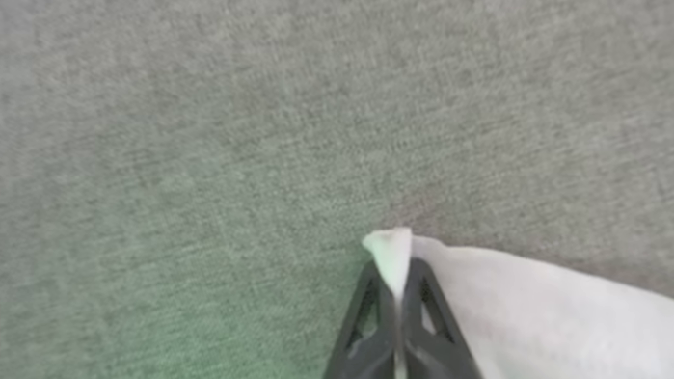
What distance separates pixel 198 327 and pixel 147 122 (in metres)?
0.045

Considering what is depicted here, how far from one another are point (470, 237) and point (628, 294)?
3.5cm

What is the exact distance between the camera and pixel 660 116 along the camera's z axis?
98 millimetres

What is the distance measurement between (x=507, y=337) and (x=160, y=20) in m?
0.100

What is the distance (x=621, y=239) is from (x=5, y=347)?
0.136 meters

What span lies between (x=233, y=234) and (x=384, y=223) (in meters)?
0.032

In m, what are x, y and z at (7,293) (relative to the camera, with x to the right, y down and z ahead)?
(-0.070, 0.022, 0.109)

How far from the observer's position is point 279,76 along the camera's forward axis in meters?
0.106

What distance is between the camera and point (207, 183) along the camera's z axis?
106mm

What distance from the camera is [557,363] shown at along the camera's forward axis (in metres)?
0.089

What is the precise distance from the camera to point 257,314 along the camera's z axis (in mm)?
104

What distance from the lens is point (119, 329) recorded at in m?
0.107

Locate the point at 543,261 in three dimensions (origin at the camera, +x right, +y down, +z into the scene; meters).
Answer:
(0.045, 0.016, 0.098)

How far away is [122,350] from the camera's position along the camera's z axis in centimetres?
10.7

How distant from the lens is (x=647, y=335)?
88 millimetres

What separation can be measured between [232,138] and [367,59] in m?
0.034

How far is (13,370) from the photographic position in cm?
10.9

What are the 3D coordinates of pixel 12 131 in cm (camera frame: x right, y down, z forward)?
(-7.0, -1.3, 11.1)
